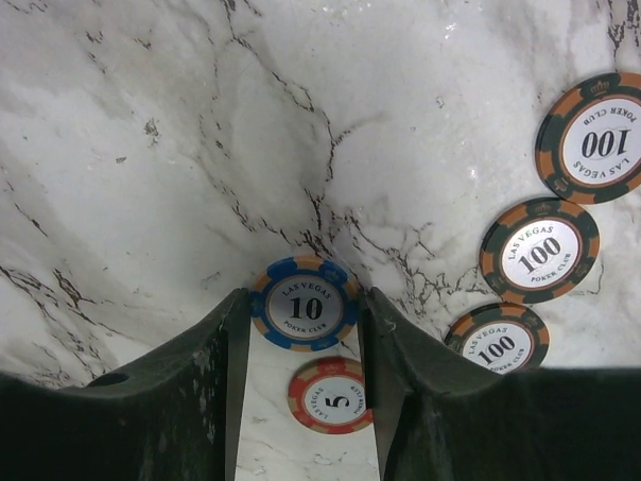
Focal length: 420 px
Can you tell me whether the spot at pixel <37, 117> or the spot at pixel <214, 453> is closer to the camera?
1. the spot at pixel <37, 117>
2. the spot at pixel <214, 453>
2
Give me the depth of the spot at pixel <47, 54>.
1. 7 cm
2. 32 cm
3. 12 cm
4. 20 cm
3
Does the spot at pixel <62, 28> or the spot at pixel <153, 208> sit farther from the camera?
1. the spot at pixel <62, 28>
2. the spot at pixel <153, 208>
2
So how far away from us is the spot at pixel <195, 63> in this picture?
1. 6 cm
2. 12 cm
2
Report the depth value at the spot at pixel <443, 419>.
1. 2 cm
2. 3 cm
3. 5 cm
3
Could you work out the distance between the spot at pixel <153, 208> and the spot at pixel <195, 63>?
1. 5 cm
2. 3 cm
1
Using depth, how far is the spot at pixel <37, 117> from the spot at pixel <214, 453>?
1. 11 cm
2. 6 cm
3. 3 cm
1
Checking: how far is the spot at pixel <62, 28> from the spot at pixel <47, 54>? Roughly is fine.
1 cm
